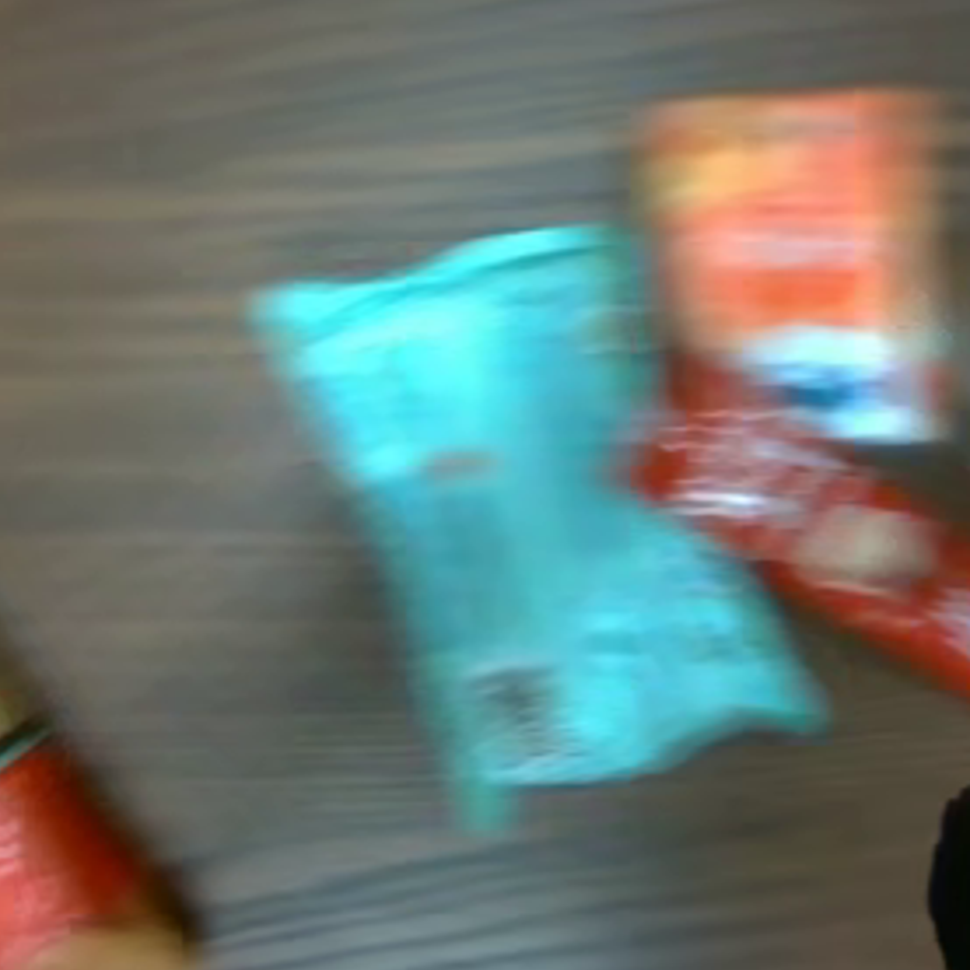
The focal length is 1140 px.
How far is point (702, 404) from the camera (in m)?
0.24
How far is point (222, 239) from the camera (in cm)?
27.0
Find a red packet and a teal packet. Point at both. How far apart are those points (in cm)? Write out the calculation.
Red packet: pixel (845, 544), depth ≈ 23.8 cm
Teal packet: pixel (597, 639), depth ≈ 24.7 cm
Gap in the image plane ≈ 5.5 cm
Depth gap = 24.7 − 23.8 = 0.9 cm
Distance = √(gap in the image plane² + depth gap²) = √(5.5² + 0.9²) = 5.6 cm
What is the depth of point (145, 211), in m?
0.27
